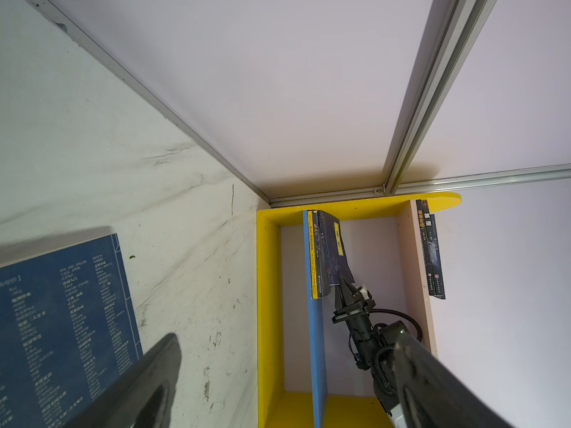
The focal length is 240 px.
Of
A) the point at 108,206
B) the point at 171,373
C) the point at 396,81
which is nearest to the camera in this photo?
the point at 171,373

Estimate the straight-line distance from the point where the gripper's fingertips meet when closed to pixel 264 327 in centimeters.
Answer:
59.4

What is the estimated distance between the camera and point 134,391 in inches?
2.71

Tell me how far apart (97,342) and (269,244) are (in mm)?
523

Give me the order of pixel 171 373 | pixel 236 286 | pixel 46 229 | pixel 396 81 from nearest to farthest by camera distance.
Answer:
pixel 171 373 → pixel 46 229 → pixel 396 81 → pixel 236 286

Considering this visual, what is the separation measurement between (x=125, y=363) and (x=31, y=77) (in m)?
0.260

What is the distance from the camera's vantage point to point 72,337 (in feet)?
0.687

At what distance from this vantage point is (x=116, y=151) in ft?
0.890

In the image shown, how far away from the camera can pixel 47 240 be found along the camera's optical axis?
207 mm

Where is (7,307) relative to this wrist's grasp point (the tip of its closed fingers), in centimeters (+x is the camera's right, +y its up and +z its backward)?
(-19.2, -1.0, -7.5)

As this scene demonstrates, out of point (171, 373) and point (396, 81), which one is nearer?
point (171, 373)

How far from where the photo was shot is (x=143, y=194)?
30.5 cm

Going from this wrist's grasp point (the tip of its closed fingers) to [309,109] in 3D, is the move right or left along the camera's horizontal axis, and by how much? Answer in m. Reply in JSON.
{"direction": "right", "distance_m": 0.040}

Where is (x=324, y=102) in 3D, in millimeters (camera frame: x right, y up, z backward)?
(63, 169, -386)

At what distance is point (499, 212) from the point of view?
2.258 ft

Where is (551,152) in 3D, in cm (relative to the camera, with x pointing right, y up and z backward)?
(65.2, 14.1, -57.2)

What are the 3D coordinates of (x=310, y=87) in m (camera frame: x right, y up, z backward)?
(0.038, 0.176, -0.356)

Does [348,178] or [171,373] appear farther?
[348,178]

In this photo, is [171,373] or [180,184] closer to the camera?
[171,373]

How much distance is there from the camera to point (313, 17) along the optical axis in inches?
10.14

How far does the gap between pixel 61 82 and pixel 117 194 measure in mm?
105

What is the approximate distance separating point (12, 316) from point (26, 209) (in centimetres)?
7.5

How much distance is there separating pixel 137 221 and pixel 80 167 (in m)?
0.079

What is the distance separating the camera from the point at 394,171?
0.588 m

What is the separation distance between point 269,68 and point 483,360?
841 mm

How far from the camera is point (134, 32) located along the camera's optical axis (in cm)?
27.2

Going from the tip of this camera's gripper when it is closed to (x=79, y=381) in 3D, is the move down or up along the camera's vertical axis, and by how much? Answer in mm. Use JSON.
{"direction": "down", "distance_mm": 84}
